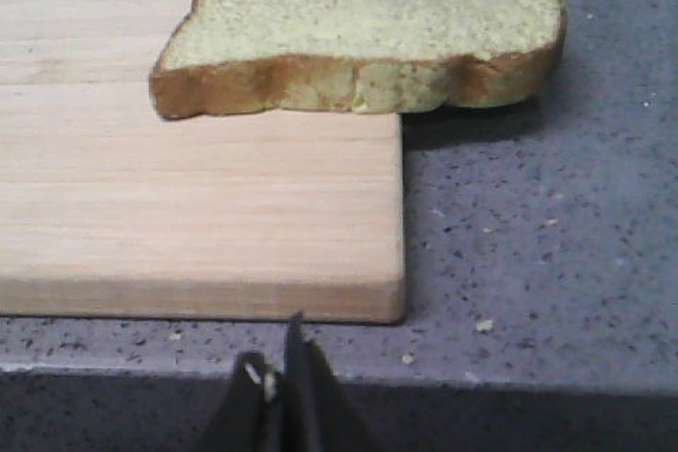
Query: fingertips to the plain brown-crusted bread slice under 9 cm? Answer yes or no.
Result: no
